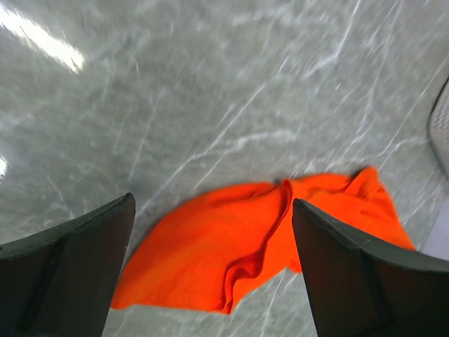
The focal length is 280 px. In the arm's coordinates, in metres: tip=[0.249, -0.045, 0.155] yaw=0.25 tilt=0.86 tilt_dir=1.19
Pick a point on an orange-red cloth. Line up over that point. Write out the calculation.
Orange-red cloth: pixel (214, 249)
Going straight down, the gripper lands at: (134, 160)
Offset right in the picture: about 0.083 m
Offset up in the picture: about -0.115 m
Picture right, in the arm's axes = (cos(yaw), sin(yaw)) = (cos(0.25), sin(0.25)) = (0.969, 0.247)
Picture up, in the arm's axes = (-sin(yaw), cos(yaw)) = (-0.247, 0.969)
Move = offset right * picture right + offset up * picture up = 0.083 * (0.969, 0.247) + (-0.115) * (-0.247, 0.969) = (0.109, -0.091) m
Target = tip + move = (0.249, -0.045) + (0.109, -0.091) = (0.358, -0.136) m
Length of the move = sqrt(0.109^2 + (-0.091)^2) = 0.142 m
Lined up before moving (within 0.02 m)? 0.142 >= 0.02, so no
